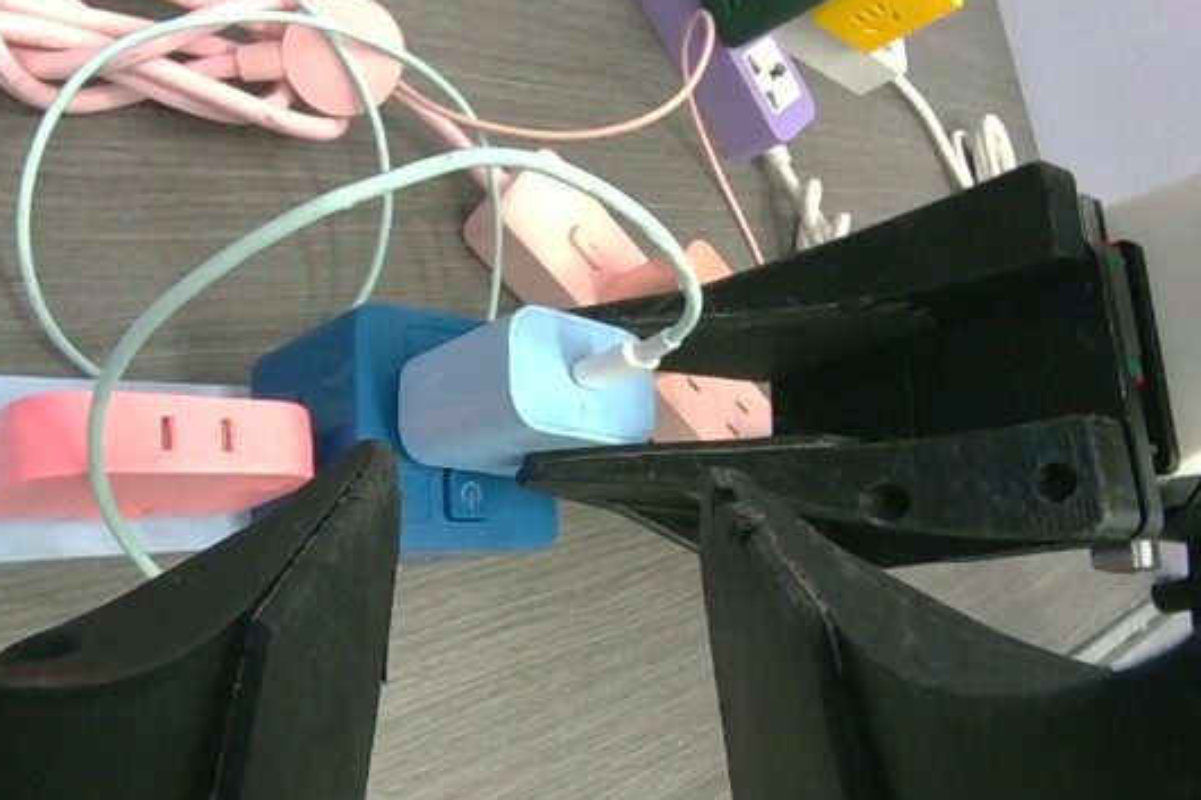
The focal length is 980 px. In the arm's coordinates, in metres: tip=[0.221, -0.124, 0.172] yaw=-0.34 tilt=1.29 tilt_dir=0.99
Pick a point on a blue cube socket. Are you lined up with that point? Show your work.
Blue cube socket: at (473, 514)
Going straight down, the gripper lands at: (162, 572)
Gap right in the picture: about 0.042 m
Gap up in the picture: about 0.010 m
Picture right, in the arm's axes = (cos(yaw), sin(yaw)) = (cos(-0.34), sin(-0.34)) = (0.943, -0.333)
Picture up, in the arm's axes = (-sin(yaw), cos(yaw)) = (0.333, 0.943)
Move = gap right * picture right + gap up * picture up = 0.042 * (0.943, -0.333) + 0.010 * (0.333, 0.943) = (0.043, -0.005) m
Target = tip + move = (0.221, -0.124) + (0.043, -0.005) = (0.264, -0.129) m
Length of the move = sqrt(0.043^2 + (-0.005)^2) = 0.043 m
Lined up (within 0.02 m)? 0.043 >= 0.02, so no
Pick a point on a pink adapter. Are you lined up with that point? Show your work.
Pink adapter: at (206, 455)
Going straight down, the gripper lands at: (162, 572)
Gap right in the picture: about -0.022 m, after correcting for the viewing angle (in raw pixels, the point is right of the landing spot)
Gap up in the picture: about 0.015 m
Picture right, in the arm's axes = (cos(yaw), sin(yaw)) = (cos(-0.34), sin(-0.34)) = (0.943, -0.333)
Picture up, in the arm's axes = (-sin(yaw), cos(yaw)) = (0.333, 0.943)
Move = gap right * picture right + gap up * picture up = -0.022 * (0.943, -0.333) + 0.015 * (0.333, 0.943) = (-0.016, 0.021) m
Target = tip + move = (0.221, -0.124) + (-0.016, 0.021) = (0.205, -0.103) m
Length of the move = sqrt((-0.016)^2 + 0.021^2) = 0.026 m
Lined up (within 0.02 m)? 0.026 >= 0.02, so no
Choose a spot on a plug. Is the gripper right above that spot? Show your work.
Plug: at (500, 405)
Going straight down, the gripper lands at: (162, 572)
Gap right in the picture: about 0.021 m
Gap up in the picture: about 0.024 m
Picture right, in the arm's axes = (cos(yaw), sin(yaw)) = (cos(-0.34), sin(-0.34)) = (0.943, -0.333)
Picture up, in the arm's axes = (-sin(yaw), cos(yaw)) = (0.333, 0.943)
Move = gap right * picture right + gap up * picture up = 0.021 * (0.943, -0.333) + 0.024 * (0.333, 0.943) = (0.028, 0.016) m
Target = tip + move = (0.221, -0.124) + (0.028, 0.016) = (0.249, -0.108) m
Length of the move = sqrt(0.028^2 + 0.016^2) = 0.032 m
Lined up (within 0.02 m)? 0.032 >= 0.02, so no
